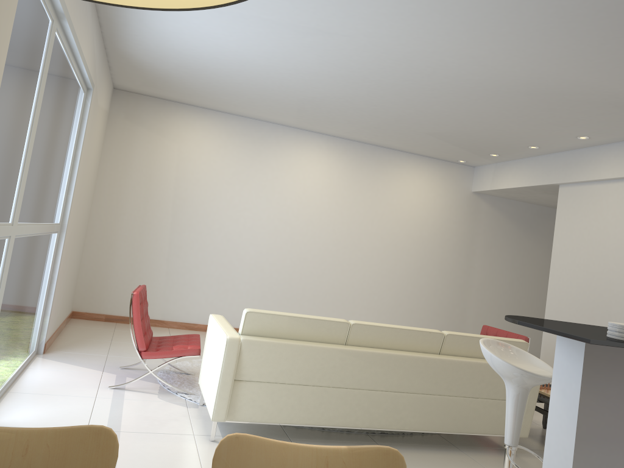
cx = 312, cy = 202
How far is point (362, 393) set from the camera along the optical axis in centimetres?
392

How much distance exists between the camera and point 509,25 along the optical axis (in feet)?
12.8

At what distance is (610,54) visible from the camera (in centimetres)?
411

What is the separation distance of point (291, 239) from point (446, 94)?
352 cm

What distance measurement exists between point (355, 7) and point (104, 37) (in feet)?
9.38

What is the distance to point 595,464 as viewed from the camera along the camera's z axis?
2629 millimetres

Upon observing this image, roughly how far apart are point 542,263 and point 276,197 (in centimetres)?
494

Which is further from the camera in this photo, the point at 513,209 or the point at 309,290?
the point at 513,209

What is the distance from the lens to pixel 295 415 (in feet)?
12.5

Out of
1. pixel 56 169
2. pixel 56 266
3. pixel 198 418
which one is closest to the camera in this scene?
pixel 198 418

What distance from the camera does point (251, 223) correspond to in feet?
26.3

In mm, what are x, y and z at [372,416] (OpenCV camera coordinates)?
(442, 1580, 3976)

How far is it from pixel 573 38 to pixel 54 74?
3738 mm

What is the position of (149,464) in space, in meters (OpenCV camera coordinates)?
(-0.96, 1.55, 3.18)

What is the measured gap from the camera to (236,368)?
362cm

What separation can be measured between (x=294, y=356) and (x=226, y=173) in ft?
15.1

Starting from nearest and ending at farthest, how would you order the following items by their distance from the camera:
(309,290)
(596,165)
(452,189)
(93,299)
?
(596,165), (93,299), (309,290), (452,189)

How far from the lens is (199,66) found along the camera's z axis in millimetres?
5933

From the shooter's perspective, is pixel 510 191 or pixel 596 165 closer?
pixel 596 165

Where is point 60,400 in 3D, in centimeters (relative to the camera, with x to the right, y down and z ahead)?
(-188, 148, 404)

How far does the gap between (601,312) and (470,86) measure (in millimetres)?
3240

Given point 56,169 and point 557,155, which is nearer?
point 56,169

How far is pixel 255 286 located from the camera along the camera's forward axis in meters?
7.99
